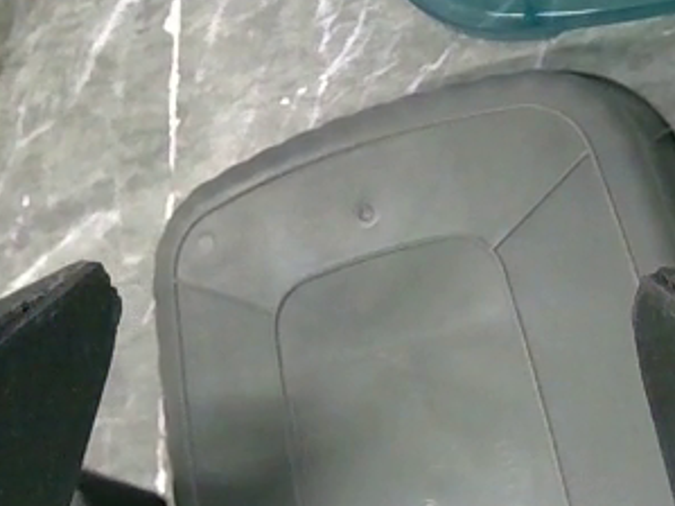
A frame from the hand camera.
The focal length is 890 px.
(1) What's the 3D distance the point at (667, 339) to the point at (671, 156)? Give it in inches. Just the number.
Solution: 8.8
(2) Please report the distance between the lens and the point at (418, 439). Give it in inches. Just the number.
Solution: 13.6
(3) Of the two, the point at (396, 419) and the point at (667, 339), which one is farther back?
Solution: point at (396, 419)
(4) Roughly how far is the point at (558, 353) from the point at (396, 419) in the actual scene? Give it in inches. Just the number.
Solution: 2.7
